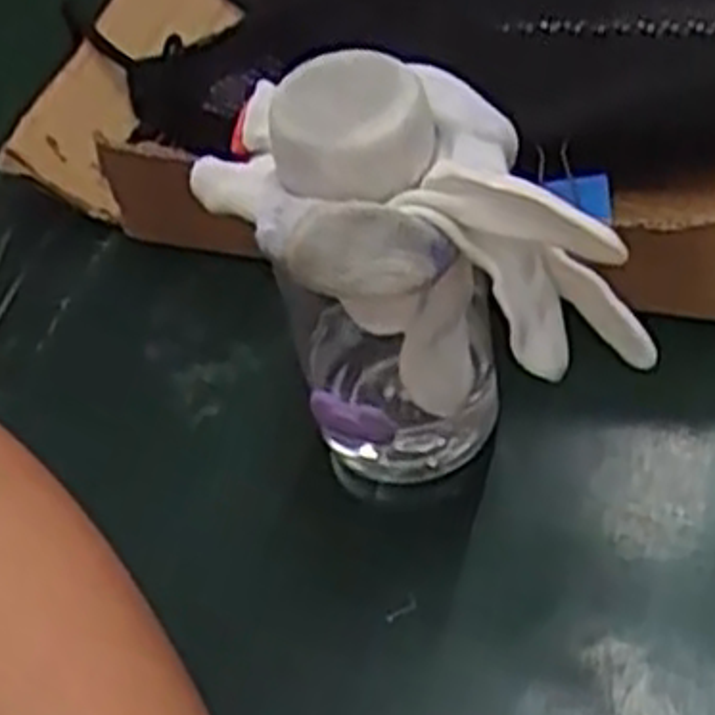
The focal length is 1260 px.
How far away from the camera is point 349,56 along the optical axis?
348mm

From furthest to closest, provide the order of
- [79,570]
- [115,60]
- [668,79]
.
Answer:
[115,60] > [668,79] > [79,570]

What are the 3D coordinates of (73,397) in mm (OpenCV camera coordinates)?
(-106, 15, 483)

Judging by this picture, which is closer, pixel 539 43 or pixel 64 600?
pixel 64 600

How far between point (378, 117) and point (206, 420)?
0.566ft

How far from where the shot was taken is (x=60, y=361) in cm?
49.6

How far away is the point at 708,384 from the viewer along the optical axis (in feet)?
1.488

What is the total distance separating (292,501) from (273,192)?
0.133m

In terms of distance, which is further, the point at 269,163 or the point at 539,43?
the point at 539,43

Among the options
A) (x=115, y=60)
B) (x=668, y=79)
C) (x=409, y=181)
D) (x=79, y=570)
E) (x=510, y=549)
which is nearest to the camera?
(x=409, y=181)

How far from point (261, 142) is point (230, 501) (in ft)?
0.466

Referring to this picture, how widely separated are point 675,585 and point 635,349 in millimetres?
87

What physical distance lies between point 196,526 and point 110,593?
0.081 m

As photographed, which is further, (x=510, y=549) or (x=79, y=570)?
(x=510, y=549)

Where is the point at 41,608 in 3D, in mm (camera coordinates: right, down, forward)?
(-86, 69, 350)

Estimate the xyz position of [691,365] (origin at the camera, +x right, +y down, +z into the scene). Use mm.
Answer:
(123, 3, 456)

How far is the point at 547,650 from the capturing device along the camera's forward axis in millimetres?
388

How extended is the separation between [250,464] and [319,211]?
145mm

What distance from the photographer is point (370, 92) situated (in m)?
0.338

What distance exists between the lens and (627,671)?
1.238 ft

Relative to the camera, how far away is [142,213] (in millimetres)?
507

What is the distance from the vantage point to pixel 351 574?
1.376 feet

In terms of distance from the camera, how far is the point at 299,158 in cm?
33.7
